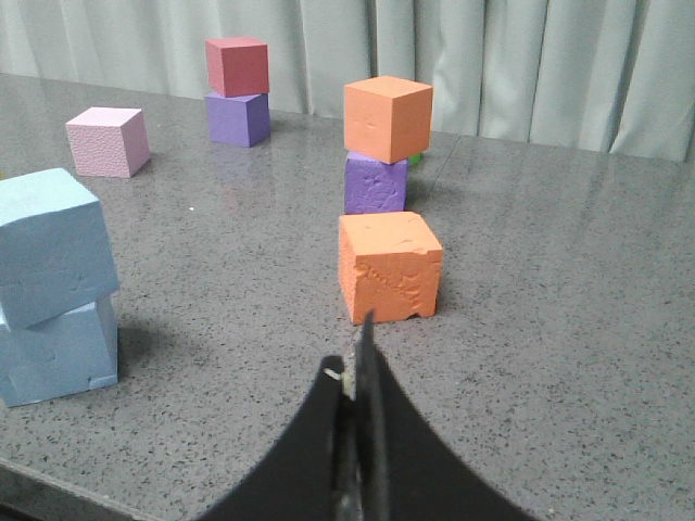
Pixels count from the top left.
Query: For the log: distance between point (288, 50) and point (508, 185)? Report lengths in cm. Roughly is fine. Format: JSON
Result: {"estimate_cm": 39}
Query: Point (693, 126) to point (481, 484), how far? Report lengths in cm. Roughly is fine. Format: JSON
Result: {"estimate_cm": 75}
Query: From the camera, how far is point (38, 281)? Report lengths in cm. Roughly is fine. Format: JSON
Result: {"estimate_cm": 29}
